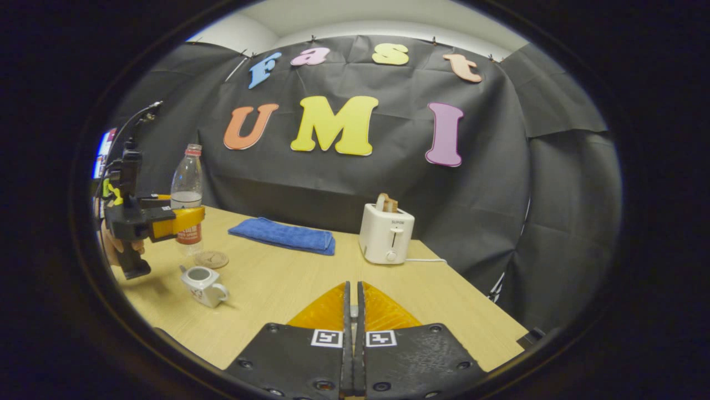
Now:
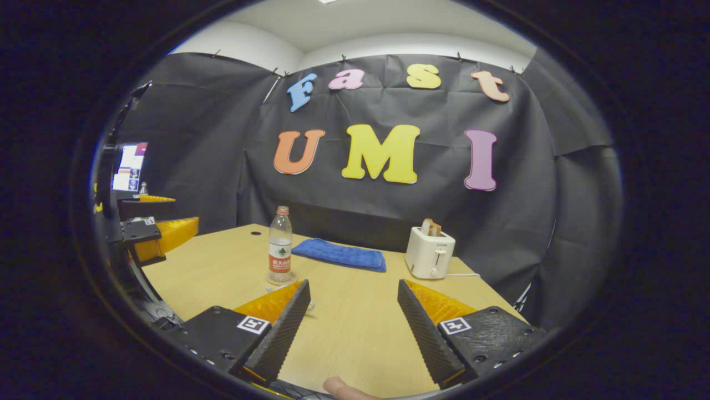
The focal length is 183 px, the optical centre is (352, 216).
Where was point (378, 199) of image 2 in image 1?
[328, 173]
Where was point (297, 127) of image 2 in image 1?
[251, 103]
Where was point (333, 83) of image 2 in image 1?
[296, 60]
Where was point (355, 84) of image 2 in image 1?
[317, 60]
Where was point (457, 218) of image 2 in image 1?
[417, 194]
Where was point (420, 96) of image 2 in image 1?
[384, 71]
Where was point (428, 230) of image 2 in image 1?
[383, 205]
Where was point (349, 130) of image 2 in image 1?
[303, 102]
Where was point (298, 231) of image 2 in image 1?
[242, 210]
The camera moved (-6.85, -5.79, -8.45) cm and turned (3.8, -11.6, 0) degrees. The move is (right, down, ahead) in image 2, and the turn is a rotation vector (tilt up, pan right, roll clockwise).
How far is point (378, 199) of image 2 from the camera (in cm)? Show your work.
Same point in image 1: (328, 173)
Lens distortion: too large to triangulate
Depth: about 82.5 cm
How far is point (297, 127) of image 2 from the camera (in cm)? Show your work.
Same point in image 1: (251, 103)
Lens distortion: too large to triangulate
Depth: about 90.9 cm
